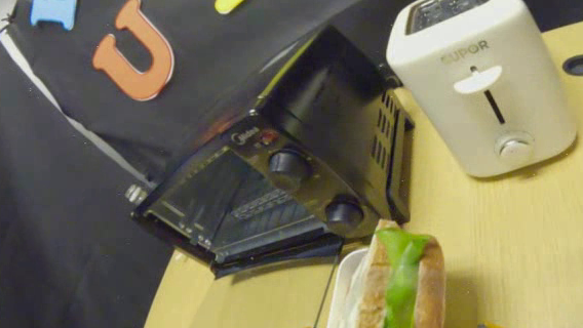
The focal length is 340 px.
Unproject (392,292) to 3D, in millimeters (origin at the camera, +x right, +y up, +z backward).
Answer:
(43, -65, -130)

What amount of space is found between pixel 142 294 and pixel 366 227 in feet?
3.389

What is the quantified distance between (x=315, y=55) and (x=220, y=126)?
0.130 m

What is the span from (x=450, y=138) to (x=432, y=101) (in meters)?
0.044

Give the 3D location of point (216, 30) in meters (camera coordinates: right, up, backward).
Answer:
(-0.195, 0.352, -0.699)

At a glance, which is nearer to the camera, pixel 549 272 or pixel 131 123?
pixel 549 272

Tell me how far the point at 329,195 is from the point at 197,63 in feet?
2.164

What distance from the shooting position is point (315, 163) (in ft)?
0.812

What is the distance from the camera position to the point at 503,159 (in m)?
0.230

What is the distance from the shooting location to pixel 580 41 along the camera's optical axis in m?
0.284

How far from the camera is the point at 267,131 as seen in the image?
23.7 centimetres

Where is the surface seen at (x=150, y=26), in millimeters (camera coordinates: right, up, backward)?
(-400, 413, -739)

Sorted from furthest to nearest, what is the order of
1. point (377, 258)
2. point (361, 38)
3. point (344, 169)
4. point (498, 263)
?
point (361, 38), point (344, 169), point (498, 263), point (377, 258)

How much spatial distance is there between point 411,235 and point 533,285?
110 mm

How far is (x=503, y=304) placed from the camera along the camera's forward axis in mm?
168

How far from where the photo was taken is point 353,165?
0.270 m

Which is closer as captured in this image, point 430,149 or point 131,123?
point 430,149

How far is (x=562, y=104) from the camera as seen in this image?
0.614ft

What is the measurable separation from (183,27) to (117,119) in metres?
0.486

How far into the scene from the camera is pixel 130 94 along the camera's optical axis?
92.3 centimetres

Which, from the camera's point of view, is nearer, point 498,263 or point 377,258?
point 377,258

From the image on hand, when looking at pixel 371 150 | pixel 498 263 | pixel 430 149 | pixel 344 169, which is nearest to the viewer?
pixel 498 263

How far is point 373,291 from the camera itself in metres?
0.135
